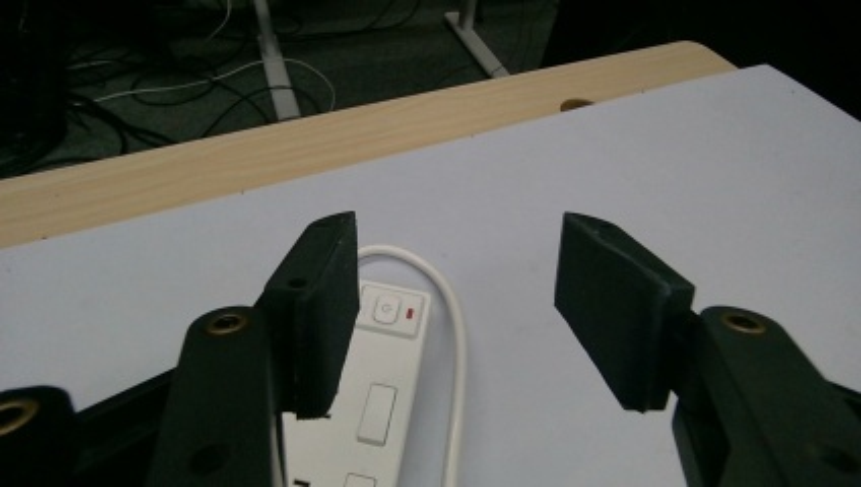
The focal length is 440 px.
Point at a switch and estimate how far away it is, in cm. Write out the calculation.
Pixel: (372, 435)
Opposite edges: (369, 444), (383, 387)
Size in pixels = √((383 - 369)² + (444 - 387)²) = 59 px
Physical size ≈ 2.8 cm
Depth = focal length × physical size / size in pixels = 440 × 2.8 / 59 = 20.9 cm
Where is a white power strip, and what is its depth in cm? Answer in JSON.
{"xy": [346, 447], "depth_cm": 21.2}
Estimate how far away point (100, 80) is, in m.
1.51
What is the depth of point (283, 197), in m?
0.34
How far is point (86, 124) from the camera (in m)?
1.38
